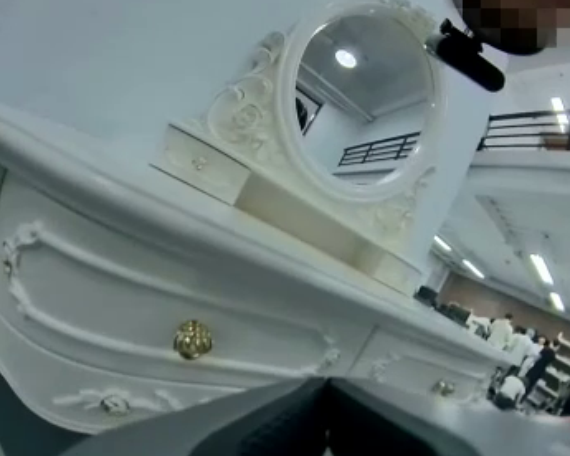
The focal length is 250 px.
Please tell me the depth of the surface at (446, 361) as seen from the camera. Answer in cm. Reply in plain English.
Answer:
In this image, the depth of the surface at (446, 361) is roughly 30.7 centimetres.
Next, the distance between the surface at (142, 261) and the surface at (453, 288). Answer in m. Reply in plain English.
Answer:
The estimated distance from the surface at (453, 288) to the surface at (142, 261) is 6.245 metres.
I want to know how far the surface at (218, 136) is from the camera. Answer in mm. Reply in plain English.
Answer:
The camera sees the surface at (218, 136) at a depth of 526 millimetres.
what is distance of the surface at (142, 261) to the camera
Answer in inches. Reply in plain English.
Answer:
The depth of the surface at (142, 261) is 6.5 inches.
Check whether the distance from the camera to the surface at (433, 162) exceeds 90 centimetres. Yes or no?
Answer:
No
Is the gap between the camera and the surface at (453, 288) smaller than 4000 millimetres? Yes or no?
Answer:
No
